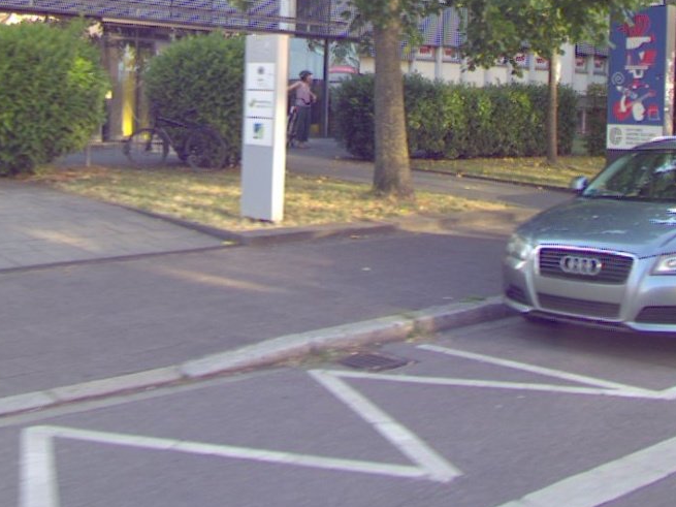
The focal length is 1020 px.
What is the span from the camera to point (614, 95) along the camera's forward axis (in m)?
17.8

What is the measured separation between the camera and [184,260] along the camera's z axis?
922 cm

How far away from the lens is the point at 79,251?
30.5ft

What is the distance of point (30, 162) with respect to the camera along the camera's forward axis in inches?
547

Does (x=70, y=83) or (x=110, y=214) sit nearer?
(x=110, y=214)

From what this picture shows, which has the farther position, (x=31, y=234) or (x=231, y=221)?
(x=231, y=221)

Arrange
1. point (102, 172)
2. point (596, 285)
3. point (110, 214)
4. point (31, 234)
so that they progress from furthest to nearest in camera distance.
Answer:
point (102, 172) > point (110, 214) > point (31, 234) > point (596, 285)

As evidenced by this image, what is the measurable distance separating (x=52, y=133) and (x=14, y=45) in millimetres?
1247

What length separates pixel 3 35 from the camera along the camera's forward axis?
13.1 meters

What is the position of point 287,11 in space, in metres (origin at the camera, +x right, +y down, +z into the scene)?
(-1.52, -7.00, 30.52)

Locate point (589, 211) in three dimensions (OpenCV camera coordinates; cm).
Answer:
(176, -31, 761)

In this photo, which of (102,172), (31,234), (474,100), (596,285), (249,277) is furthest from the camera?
(474,100)

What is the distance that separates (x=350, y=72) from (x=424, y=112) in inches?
64.8

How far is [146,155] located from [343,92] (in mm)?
4388

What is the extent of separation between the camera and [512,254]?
7712mm

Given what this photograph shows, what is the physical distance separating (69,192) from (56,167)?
303 cm

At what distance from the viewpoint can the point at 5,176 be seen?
1380 centimetres

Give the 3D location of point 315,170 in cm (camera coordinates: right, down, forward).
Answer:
(-40, -130, 1693)

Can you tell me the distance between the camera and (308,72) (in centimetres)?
2785

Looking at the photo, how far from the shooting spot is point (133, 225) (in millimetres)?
10662

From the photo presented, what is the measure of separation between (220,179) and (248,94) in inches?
121

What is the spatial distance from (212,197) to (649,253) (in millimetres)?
6563

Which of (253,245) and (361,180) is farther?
(361,180)
